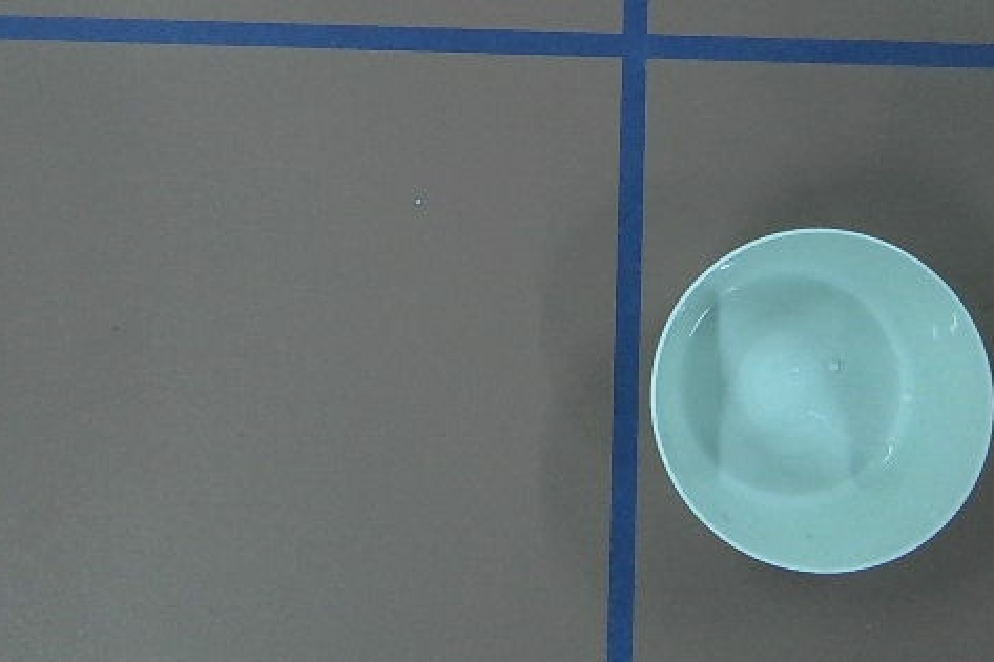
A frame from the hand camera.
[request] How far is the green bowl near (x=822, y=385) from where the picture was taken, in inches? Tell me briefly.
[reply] The green bowl near (x=822, y=385) appears at a camera distance of 15.2 in.
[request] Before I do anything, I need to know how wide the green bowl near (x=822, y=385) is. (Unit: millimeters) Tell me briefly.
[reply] The width of the green bowl near (x=822, y=385) is 122 mm.
